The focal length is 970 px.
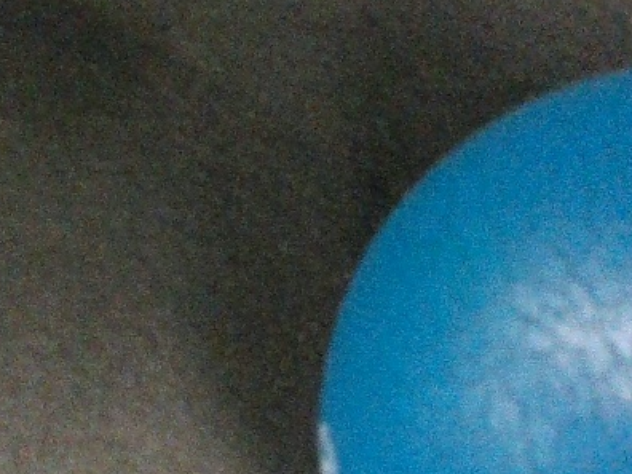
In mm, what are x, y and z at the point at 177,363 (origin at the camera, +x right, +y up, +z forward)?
(-16, -15, 113)

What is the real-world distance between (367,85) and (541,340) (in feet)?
0.189

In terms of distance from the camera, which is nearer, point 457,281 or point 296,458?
point 457,281

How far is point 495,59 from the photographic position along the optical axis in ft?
0.375

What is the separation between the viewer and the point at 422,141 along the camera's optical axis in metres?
0.114

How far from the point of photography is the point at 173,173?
0.371 ft

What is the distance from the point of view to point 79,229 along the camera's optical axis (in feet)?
0.369

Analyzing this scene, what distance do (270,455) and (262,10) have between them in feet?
0.171

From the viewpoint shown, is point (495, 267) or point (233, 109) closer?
point (495, 267)

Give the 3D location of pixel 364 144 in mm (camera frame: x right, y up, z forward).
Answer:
(6, 11, 114)

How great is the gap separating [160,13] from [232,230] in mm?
27

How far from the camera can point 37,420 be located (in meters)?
0.112

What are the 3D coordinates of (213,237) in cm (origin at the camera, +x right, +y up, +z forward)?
(-1.2, 0.0, 11.3)

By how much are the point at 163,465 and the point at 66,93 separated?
45 millimetres

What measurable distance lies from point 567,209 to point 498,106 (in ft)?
0.166

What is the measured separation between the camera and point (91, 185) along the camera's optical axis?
0.370 ft

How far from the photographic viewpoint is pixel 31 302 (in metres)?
0.112

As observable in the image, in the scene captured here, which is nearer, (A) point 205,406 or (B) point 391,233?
(B) point 391,233

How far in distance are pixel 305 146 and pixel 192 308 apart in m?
0.023

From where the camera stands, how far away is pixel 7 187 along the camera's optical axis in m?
0.112

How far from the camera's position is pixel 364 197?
114 millimetres
